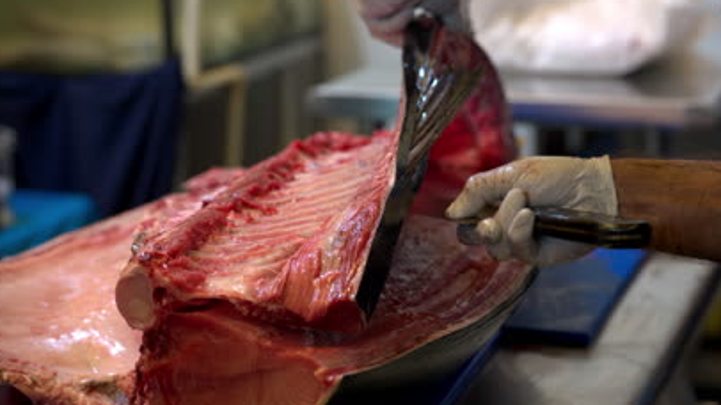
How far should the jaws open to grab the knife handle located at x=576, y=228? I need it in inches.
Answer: 1.0in.
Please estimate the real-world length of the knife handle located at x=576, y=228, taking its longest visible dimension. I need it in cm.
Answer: 15.6cm.
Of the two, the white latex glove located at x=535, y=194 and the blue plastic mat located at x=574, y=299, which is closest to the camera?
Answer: The white latex glove.
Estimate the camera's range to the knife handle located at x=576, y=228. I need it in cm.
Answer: 129.0cm.
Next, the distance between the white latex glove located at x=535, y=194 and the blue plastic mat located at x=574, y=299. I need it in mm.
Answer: 348mm.
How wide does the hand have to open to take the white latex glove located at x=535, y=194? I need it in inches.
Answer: 3.7in.
